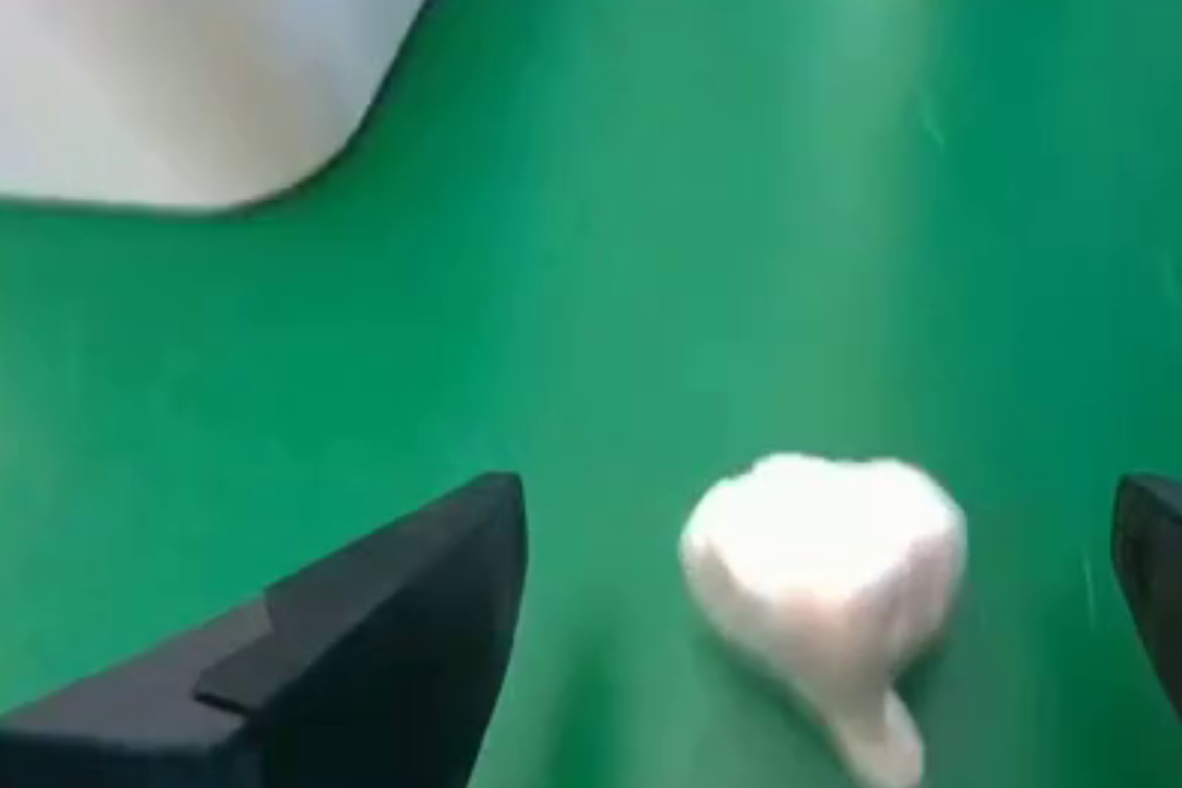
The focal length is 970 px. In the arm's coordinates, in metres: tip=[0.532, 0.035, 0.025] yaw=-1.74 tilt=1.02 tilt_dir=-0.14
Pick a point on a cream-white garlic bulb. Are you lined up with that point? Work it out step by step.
Cream-white garlic bulb: pixel (825, 586)
Spot straight below the gripper: (825, 536)
Error right in the image ≈ -0.001 m
Error up in the image ≈ -0.008 m
Image right, in the arm's axes = (cos(yaw), sin(yaw)) = (cos(-1.74), sin(-1.74)) = (-0.168, -0.986)
Image up, in the arm's axes = (-sin(yaw), cos(yaw)) = (0.986, -0.168)
Move = error right × image right + error up × image up = -0.001 × (-0.168, -0.986) + (-0.008) × (0.986, -0.168) = (-0.008, 0.002) m
New position = tip + move = (0.532, 0.035) + (-0.008, 0.002) = (0.524, 0.037) m
Distance to move = √((-0.008)² + 0.002²) = 0.008 m
Lined up (within 0.02 m)? 0.008 < 0.02, so yes
